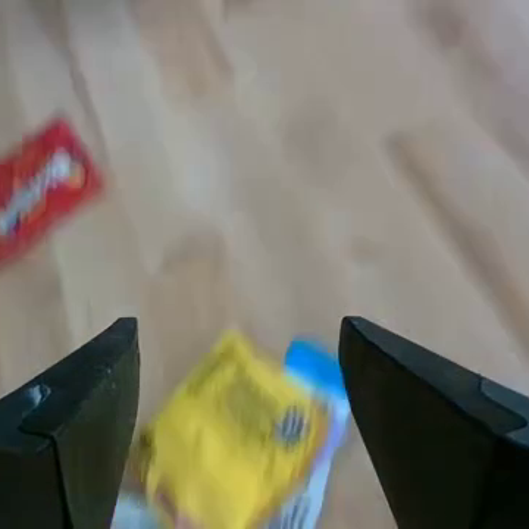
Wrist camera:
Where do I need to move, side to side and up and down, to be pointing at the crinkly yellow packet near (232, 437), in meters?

0.00 meters to the left; 0.06 meters down

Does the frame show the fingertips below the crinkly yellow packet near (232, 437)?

no

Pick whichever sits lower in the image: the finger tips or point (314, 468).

point (314, 468)

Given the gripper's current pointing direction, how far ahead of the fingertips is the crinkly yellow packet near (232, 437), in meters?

0.04 meters

